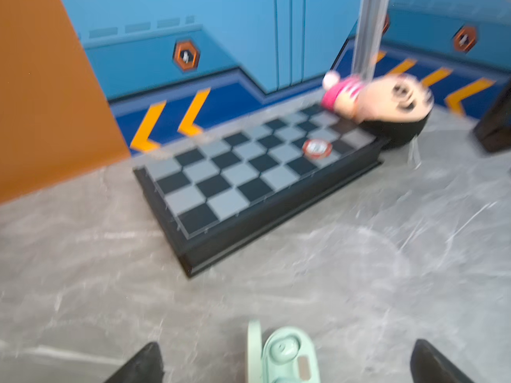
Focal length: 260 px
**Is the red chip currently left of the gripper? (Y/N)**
N

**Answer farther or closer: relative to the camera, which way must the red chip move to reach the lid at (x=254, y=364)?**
closer

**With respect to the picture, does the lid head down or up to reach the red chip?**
up

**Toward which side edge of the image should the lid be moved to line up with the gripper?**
right

